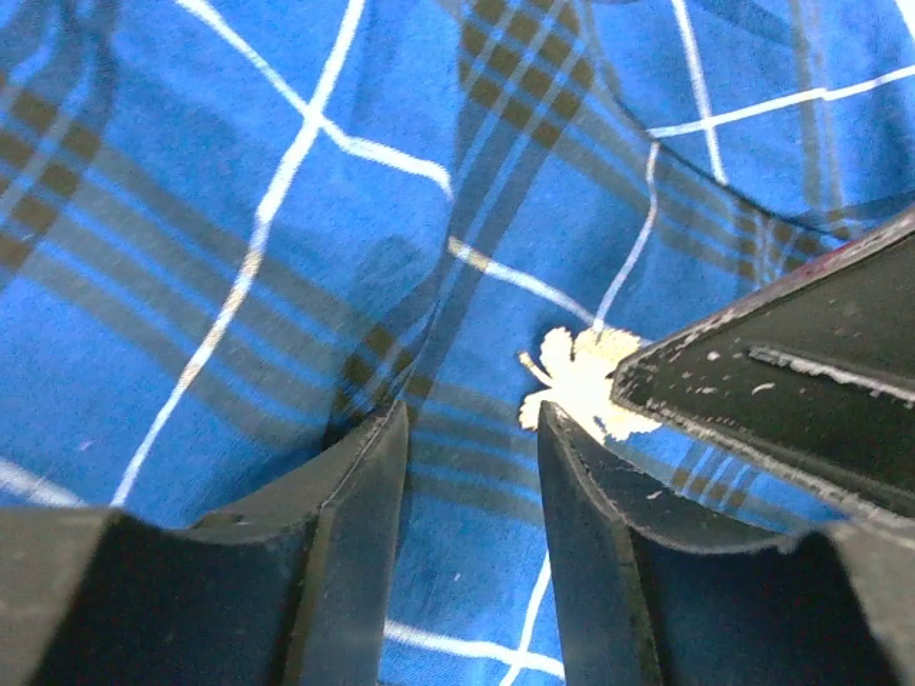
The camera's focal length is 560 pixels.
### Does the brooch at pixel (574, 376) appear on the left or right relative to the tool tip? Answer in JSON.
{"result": "right"}

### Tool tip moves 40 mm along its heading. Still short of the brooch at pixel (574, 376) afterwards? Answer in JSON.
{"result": false}

